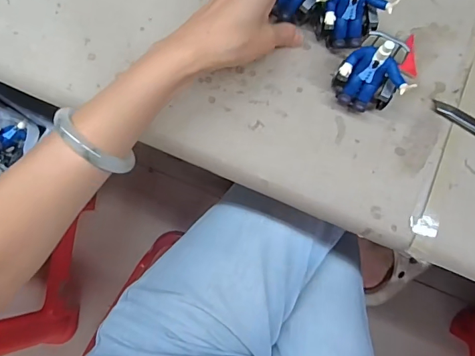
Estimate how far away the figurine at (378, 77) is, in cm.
32.9
